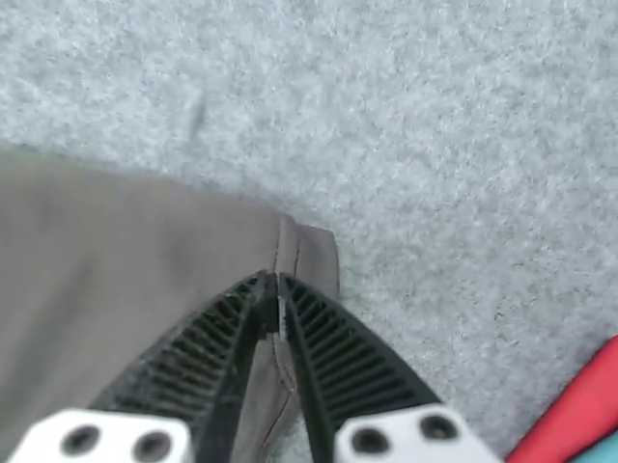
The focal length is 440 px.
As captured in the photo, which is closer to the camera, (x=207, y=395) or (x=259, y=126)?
(x=207, y=395)

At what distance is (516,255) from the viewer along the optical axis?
0.181m

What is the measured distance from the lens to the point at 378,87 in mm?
169

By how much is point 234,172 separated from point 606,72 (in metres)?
0.152

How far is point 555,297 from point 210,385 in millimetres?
157

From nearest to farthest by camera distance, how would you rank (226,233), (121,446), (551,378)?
(121,446)
(226,233)
(551,378)

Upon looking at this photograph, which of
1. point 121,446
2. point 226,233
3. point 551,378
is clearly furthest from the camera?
point 551,378

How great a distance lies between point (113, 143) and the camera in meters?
0.166

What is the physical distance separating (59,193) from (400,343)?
0.145 metres

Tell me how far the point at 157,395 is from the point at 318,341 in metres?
0.037

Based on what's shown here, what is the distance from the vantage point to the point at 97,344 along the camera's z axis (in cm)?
16.6

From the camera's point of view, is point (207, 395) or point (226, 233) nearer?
point (207, 395)

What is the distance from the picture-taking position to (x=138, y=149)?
16.7cm

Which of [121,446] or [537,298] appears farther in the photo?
[537,298]

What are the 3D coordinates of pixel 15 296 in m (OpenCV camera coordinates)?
(-0.106, 0.026, 0.163)

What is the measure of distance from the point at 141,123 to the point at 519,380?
0.614 feet

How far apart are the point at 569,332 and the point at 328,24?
0.160m

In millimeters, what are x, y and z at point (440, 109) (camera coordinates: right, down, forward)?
(53, -46, 171)

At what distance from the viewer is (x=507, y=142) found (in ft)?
0.572

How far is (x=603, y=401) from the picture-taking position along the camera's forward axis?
0.587 feet

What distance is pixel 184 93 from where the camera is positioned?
0.542ft

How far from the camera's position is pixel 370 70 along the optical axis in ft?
0.550

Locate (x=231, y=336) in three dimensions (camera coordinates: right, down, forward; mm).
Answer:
(-17, 26, 103)
